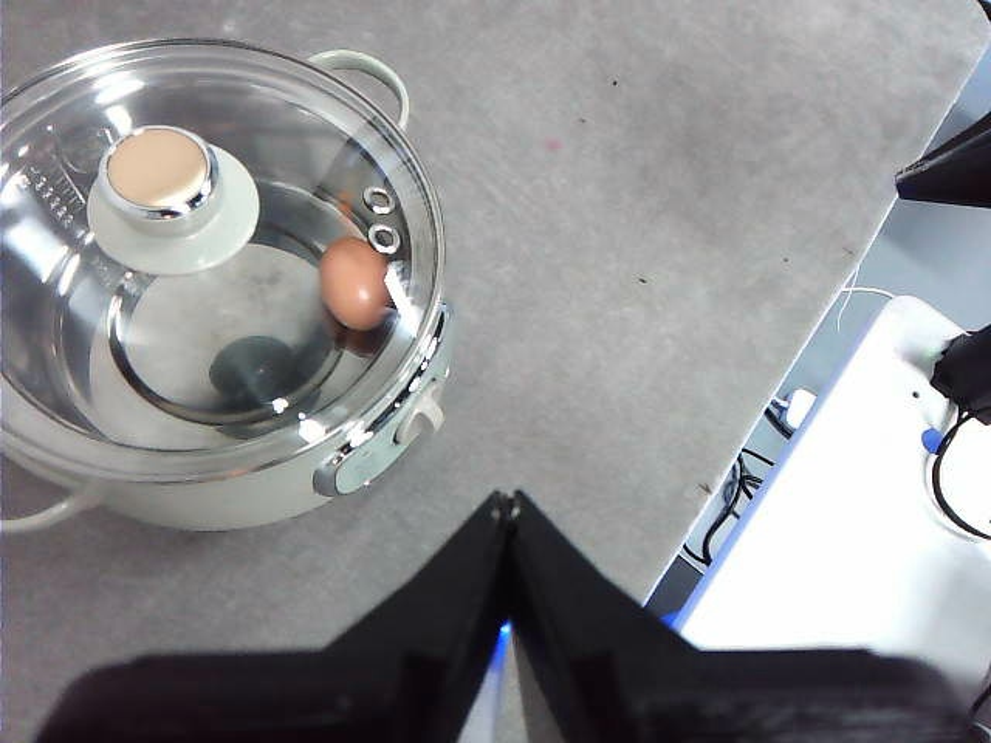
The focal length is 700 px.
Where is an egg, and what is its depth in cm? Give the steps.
Pixel: (355, 284)
Endpoints: (352, 236), (358, 332)
Span in the image = √((358 - 352)² + (332 - 236)²) = 96 px
Actual span ≈ 5.8 cm
Depth = focal length × actual span / span in the image = 700 × 5.8 / 96 = 42.3 cm
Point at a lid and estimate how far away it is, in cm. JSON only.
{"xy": [233, 310], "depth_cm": 45.4}
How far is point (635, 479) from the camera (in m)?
0.48
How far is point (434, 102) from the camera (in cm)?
56.1
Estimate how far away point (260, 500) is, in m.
0.35
